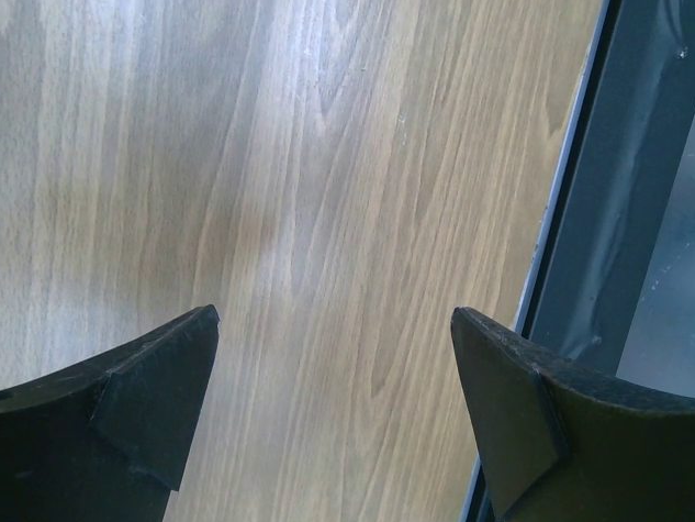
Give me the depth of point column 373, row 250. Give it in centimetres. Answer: From where the picture was taken, point column 373, row 250 is about 25.7 centimetres away.
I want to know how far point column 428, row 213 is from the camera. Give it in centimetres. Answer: From the lens, point column 428, row 213 is about 26.9 centimetres away.
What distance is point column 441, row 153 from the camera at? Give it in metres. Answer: In camera coordinates, point column 441, row 153 has a depth of 0.265 metres.
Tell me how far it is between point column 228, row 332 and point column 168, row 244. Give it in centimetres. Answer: In the real scene, point column 228, row 332 and point column 168, row 244 are separated by 5.6 centimetres, point to point.
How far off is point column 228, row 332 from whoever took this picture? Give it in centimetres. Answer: The camera sees point column 228, row 332 at a depth of 22.9 centimetres.
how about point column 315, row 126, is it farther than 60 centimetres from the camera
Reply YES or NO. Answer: NO.
